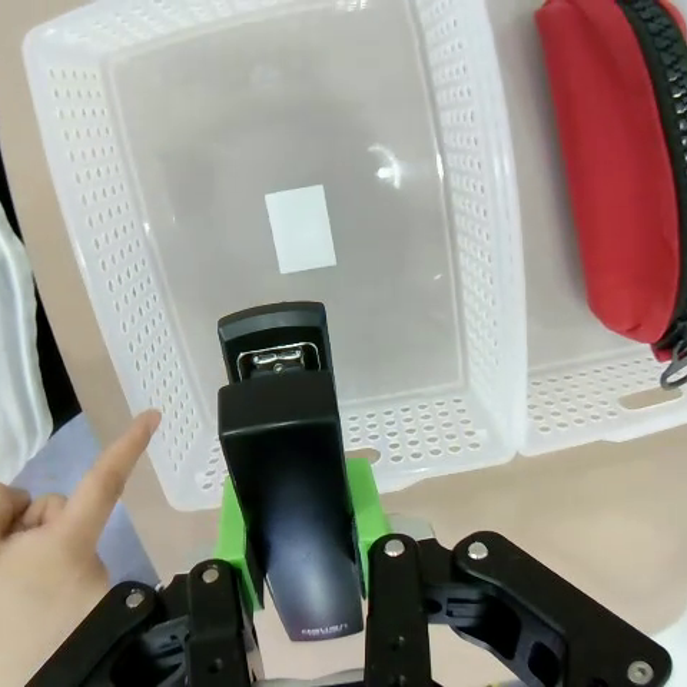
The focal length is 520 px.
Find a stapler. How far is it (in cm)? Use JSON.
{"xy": [281, 473], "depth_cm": 11.4}
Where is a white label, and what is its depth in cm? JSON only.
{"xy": [299, 229], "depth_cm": 30.1}
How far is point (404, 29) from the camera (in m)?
0.252
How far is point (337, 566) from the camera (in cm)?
12.8
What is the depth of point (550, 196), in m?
0.289
